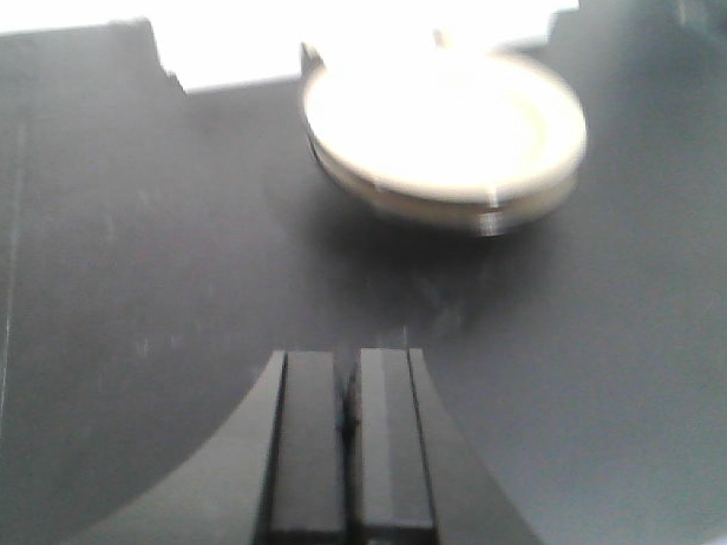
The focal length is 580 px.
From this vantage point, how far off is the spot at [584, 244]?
47.5 cm
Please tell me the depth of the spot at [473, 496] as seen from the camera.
8.1 cm
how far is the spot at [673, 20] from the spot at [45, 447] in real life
89.0 cm
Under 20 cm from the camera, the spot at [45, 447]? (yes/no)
no
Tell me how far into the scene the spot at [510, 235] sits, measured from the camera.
48.1 cm
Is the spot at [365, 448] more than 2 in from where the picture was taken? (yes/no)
yes
